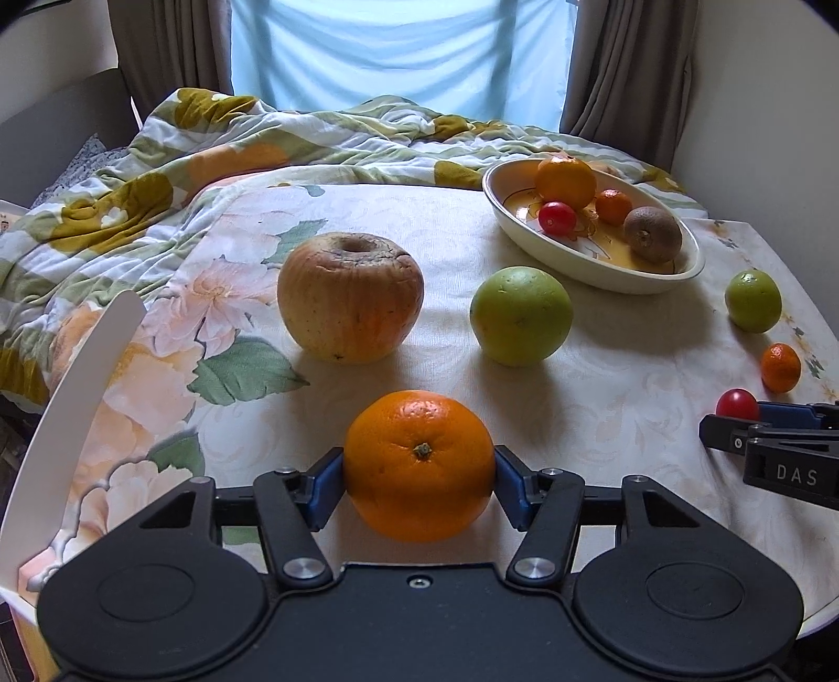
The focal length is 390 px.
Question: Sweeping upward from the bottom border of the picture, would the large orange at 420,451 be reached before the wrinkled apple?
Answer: yes

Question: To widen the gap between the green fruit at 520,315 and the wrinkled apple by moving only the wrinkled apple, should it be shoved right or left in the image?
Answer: left

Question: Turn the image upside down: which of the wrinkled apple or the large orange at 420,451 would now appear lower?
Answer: the wrinkled apple

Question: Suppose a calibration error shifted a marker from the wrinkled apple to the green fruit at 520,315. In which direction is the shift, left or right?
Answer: right

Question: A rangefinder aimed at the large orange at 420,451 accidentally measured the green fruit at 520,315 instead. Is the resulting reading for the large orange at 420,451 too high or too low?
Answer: too high

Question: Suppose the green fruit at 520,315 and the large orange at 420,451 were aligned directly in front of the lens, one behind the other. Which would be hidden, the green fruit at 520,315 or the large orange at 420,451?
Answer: the green fruit

